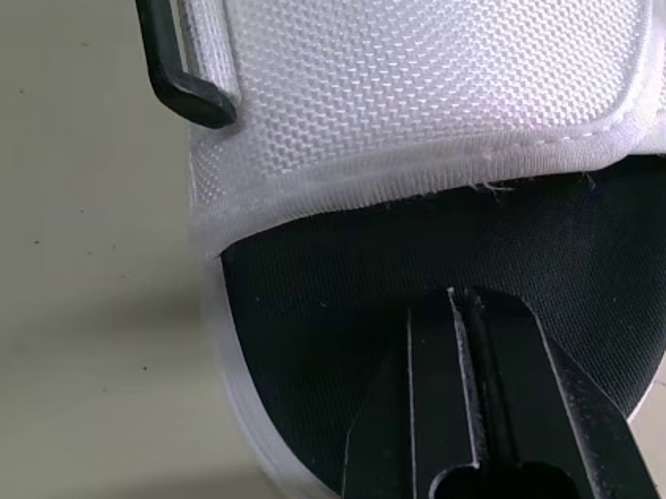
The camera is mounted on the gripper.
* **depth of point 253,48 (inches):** 3.7
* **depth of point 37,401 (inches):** 4.7
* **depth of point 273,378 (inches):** 4.0
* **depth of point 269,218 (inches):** 3.5
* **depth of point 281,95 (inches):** 3.5
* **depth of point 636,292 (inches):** 3.9
